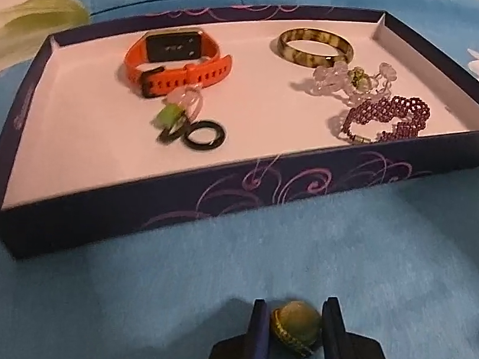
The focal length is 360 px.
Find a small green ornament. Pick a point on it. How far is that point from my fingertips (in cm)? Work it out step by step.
Where the fingertips would meet: pixel (292, 312), depth ≈ 13.1 cm
Small green ornament: pixel (295, 323), depth ≈ 12.1 cm
Ahead = object depth - fingertip depth = 12.1 - 13.1 = -1.0 cm
Right of the fingertips ≈ 0.1 cm
Down from the fingertips ≈ 0.1 cm
Distance = sqrt(ahead^2 + right^2 + down^2) = sqrt((-1.0)^2 + 0.1^2 + 0.1^2) = 1.0 cm
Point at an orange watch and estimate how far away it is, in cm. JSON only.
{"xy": [157, 46], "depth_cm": 22.5}
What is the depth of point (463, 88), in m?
0.240
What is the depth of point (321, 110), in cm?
21.8
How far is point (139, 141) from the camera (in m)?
0.179
